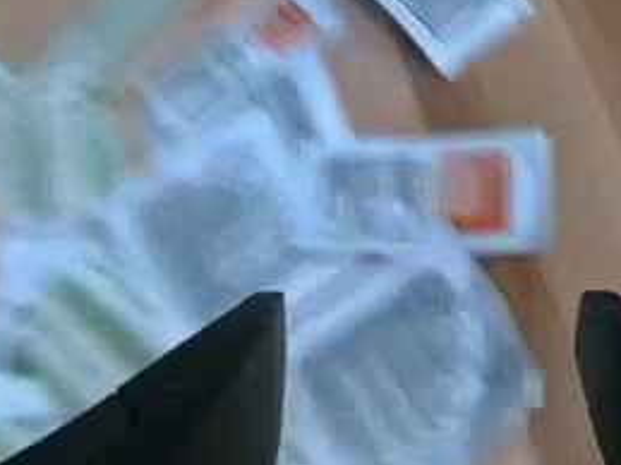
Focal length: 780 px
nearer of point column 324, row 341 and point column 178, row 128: point column 324, row 341
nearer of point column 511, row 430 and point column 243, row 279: point column 511, row 430
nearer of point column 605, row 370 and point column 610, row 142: point column 605, row 370
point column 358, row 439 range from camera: 17.4 centimeters
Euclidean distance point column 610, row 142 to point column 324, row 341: 8.4 centimeters
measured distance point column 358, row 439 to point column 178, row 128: 10.1 centimeters
